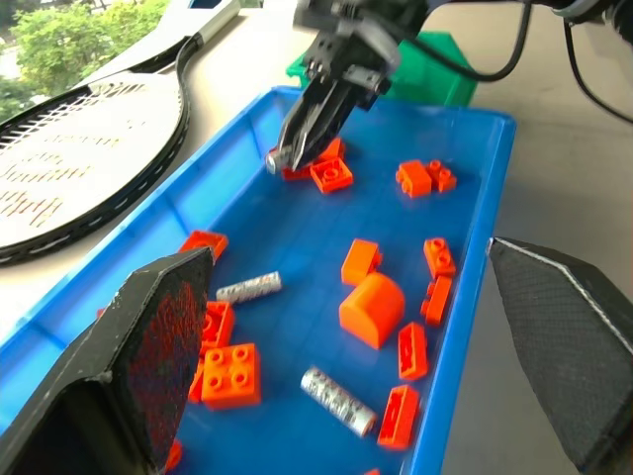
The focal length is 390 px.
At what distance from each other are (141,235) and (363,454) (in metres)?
0.197

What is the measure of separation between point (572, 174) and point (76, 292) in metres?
0.382

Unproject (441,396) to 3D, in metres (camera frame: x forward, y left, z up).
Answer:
(0.165, -0.053, -0.068)

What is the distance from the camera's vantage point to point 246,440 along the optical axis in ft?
0.689

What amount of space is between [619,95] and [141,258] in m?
0.473

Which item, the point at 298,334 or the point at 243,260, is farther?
the point at 243,260

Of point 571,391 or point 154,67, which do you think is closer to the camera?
point 571,391

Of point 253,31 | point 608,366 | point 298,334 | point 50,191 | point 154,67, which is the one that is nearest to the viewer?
point 608,366

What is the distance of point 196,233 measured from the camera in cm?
30.6

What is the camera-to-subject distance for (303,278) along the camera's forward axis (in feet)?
0.918

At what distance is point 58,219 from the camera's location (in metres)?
0.347

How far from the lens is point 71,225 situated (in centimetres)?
33.2

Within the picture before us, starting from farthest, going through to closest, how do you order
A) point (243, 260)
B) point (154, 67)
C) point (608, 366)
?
1. point (154, 67)
2. point (243, 260)
3. point (608, 366)

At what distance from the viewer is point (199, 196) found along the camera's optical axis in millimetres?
307

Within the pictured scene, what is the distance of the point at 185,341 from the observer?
0.266 ft

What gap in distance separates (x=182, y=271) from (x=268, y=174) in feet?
0.955

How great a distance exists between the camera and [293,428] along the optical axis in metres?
0.211

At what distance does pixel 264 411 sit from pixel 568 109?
39.9 centimetres

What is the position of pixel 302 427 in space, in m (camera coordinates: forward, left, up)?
(0.211, 0.008, -0.103)

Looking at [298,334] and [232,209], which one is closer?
[298,334]

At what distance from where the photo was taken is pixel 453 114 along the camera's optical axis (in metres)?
0.304

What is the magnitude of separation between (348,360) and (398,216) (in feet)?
0.413

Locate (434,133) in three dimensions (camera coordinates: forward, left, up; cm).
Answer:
(32.2, -9.8, 8.8)
